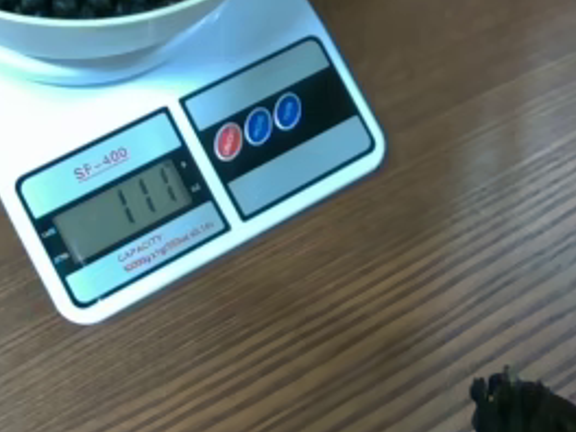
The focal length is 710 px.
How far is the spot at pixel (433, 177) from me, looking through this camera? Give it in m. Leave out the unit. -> 0.329
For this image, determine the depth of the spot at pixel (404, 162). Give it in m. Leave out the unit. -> 0.327
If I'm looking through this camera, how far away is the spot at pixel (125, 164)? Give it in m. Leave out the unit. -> 0.269
